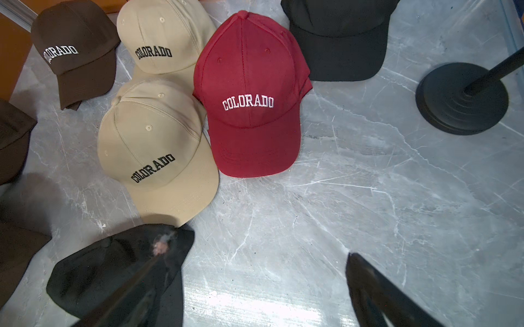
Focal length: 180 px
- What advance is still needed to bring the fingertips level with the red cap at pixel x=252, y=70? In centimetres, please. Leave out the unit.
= 22.1
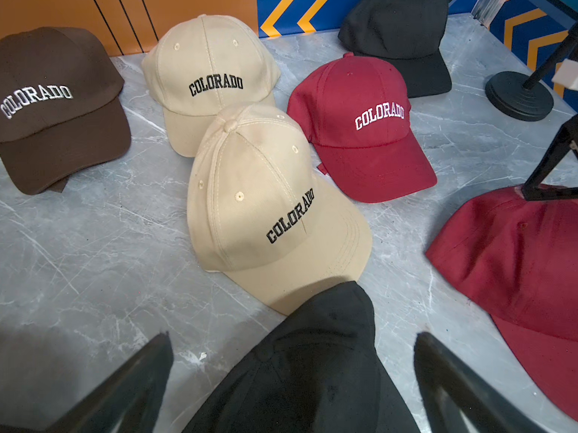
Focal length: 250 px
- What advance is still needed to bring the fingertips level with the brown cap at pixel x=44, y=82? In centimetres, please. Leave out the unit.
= 28.9
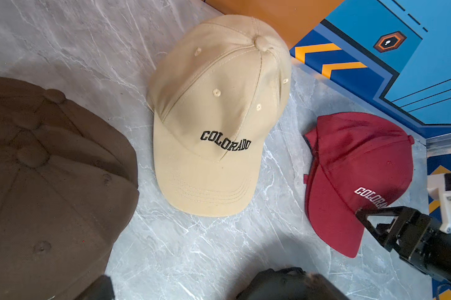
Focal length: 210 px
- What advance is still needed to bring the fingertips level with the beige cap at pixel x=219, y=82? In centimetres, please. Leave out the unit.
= 18.0
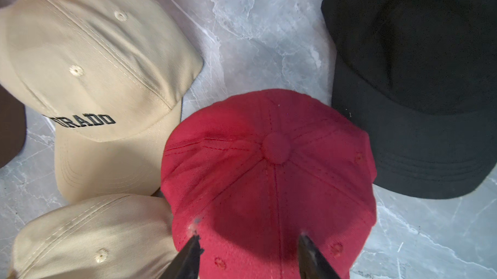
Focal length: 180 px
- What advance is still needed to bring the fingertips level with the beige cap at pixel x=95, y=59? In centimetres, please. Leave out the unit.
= 10.9
